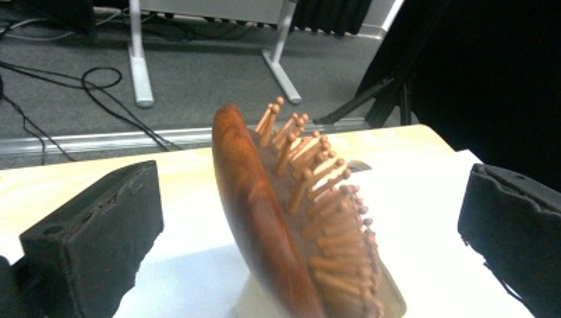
<question>How much farther from the camera is the spot at pixel x=429, y=274 than the brush at x=265, y=225? Use a full sentence.</question>
<answer>Subtracting the depth of the brush at x=265, y=225 from that of the spot at pixel x=429, y=274 gives 0.3 meters.</answer>
<question>What's the depth of the spot at pixel x=472, y=162 in this frame? Use a full sentence.</question>
<answer>From the viewpoint of this photo, the spot at pixel x=472, y=162 is 0.5 meters away.</answer>
<question>What is the direct line distance between the brush at x=265, y=225 and the spot at pixel x=373, y=28? Use a full sentence.</question>
<answer>Going straight from the brush at x=265, y=225 to the spot at pixel x=373, y=28 covers 2.8 meters.</answer>
<question>Which one is less deep in the scene, the spot at pixel x=198, y=38 or the spot at pixel x=346, y=109? Use a full sentence.</question>
<answer>Comparing the spot at pixel x=198, y=38 and the spot at pixel x=346, y=109, the smaller distance from the camera belongs to the spot at pixel x=346, y=109.</answer>
<question>Is the spot at pixel x=518, y=116 farther from the camera than the spot at pixel x=373, y=28, or is it the other way around? Use a full sentence.</question>
<answer>Between the spot at pixel x=518, y=116 and the spot at pixel x=373, y=28, the more distant from the lens is the spot at pixel x=373, y=28.</answer>
